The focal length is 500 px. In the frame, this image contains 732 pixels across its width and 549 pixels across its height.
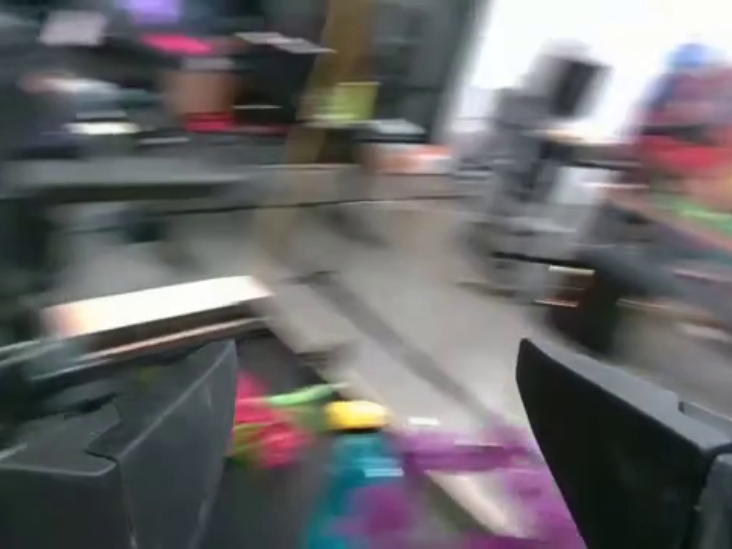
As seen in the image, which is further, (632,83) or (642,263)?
(632,83)

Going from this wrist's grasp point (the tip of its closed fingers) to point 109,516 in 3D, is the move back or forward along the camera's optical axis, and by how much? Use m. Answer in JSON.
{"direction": "back", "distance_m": 0.055}

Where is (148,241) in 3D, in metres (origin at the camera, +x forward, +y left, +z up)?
(2.754, 1.237, 0.187)

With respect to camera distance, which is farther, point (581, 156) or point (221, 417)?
point (581, 156)

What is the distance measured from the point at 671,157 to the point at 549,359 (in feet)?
12.280

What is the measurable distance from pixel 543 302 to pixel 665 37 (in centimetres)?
219.4

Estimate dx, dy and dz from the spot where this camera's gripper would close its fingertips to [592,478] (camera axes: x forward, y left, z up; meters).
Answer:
(-0.027, -0.032, -0.015)

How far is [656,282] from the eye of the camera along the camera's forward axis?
270.9 centimetres

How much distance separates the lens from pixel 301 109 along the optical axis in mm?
2504

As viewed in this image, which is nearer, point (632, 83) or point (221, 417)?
point (221, 417)

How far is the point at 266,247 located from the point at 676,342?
2541 mm

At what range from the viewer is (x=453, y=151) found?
4.876 metres

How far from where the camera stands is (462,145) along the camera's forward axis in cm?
481.9

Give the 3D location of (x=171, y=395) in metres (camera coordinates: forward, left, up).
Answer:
(0.074, 0.030, -0.018)

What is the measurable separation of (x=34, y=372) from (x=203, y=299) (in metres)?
0.304

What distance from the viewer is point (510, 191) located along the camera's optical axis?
3793mm

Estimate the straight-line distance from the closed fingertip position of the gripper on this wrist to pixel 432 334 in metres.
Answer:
2.661

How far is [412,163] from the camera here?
15.972 ft

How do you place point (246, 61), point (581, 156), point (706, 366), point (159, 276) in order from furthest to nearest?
1. point (581, 156)
2. point (706, 366)
3. point (159, 276)
4. point (246, 61)

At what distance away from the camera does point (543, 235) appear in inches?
144.25

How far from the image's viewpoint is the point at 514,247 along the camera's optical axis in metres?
3.716

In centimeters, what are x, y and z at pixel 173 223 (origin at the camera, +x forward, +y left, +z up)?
(308.7, 122.8, 32.5)

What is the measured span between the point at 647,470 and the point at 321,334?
7.913 ft

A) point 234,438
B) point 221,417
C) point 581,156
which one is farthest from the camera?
point 581,156

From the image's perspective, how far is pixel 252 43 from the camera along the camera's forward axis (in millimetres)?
2154

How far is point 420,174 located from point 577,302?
235.7cm

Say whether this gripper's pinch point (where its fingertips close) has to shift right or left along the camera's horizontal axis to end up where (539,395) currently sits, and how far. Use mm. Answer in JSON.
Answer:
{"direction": "right", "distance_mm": 28}
